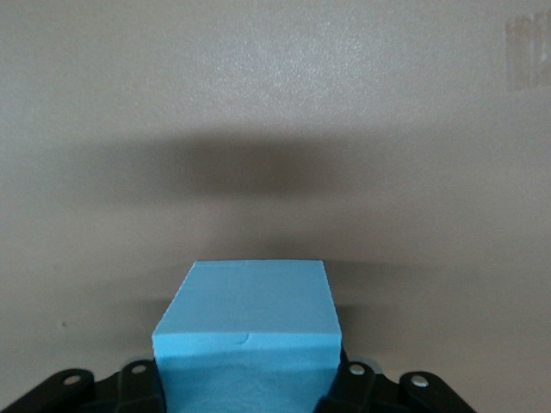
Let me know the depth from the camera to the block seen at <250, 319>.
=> 12 centimetres
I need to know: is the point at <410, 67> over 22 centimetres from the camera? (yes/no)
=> no
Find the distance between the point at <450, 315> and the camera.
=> 17 centimetres
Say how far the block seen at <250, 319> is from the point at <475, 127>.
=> 12 centimetres
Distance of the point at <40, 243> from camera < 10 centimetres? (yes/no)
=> no
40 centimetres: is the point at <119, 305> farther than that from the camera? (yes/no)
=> no
